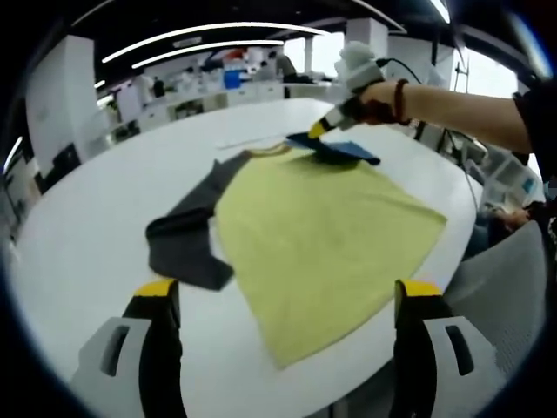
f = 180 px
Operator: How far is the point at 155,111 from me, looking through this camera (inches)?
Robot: 61.5
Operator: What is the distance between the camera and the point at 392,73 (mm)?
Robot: 3103
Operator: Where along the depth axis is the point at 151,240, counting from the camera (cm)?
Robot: 23.1
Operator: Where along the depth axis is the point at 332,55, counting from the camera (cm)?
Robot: 387.5
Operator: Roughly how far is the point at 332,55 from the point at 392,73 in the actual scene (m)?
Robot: 1.842
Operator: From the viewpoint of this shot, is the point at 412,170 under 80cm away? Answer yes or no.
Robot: yes
